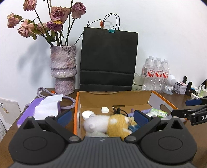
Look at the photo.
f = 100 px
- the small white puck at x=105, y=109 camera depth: 356 mm
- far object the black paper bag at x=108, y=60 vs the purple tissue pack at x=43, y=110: The black paper bag
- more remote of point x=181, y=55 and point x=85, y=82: Point x=181, y=55
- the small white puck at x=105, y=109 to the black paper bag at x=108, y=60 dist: 213 mm
